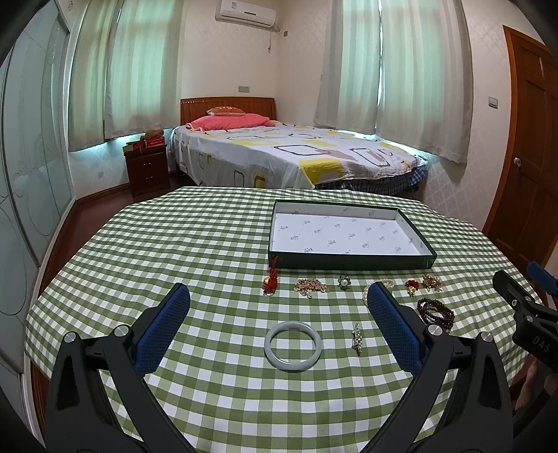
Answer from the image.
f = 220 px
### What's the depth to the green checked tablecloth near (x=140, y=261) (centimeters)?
The camera is 34.2 cm from the green checked tablecloth near (x=140, y=261).

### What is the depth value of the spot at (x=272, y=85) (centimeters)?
266.7 cm or so.

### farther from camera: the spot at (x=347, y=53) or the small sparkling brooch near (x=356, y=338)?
The spot at (x=347, y=53) is the farther one.

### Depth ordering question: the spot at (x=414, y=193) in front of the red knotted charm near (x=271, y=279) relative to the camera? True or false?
false

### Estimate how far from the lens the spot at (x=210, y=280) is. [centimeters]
Depth: 32.2 cm.

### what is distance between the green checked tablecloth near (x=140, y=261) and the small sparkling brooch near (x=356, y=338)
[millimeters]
The distance is about 385 mm.

